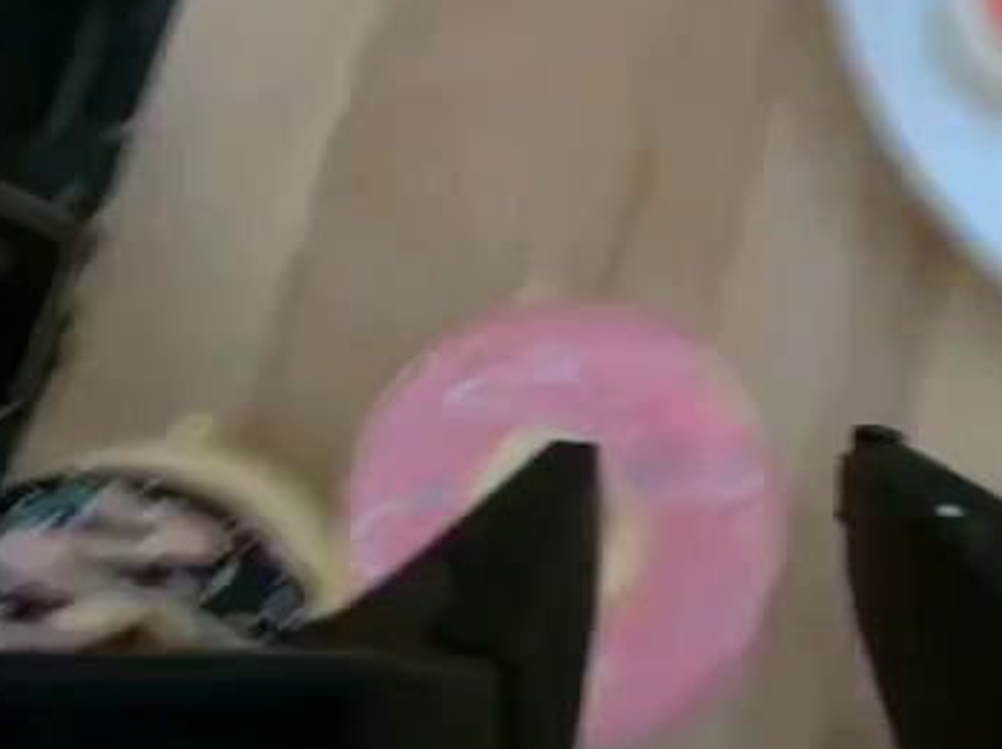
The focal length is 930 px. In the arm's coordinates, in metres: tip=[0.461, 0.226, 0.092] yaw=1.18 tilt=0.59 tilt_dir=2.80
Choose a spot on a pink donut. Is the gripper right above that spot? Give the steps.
Pink donut: pixel (699, 477)
Where the gripper would land: (698, 482)
Gap right in the image ≈ 0.001 m
Gap up in the image ≈ 0.001 m
Image right, in the arm's axes = (cos(yaw), sin(yaw)) = (cos(1.18), sin(1.18)) = (0.381, 0.925)
Image up, in the arm's axes = (-sin(yaw), cos(yaw)) = (-0.925, 0.381)
Move = gap right × image right + gap up × image up = 0.001 × (0.381, 0.925) + 0.001 × (-0.925, 0.381) = (-0.001, 0.001) m
Goal = tip + move = (0.461, 0.226) + (-0.001, 0.001) = (0.460, 0.227) m
Length of the move = √((-0.001)² + 0.001²) = 0.001 m
Lined up (within 0.02 m)? 0.001 < 0.02, so yes
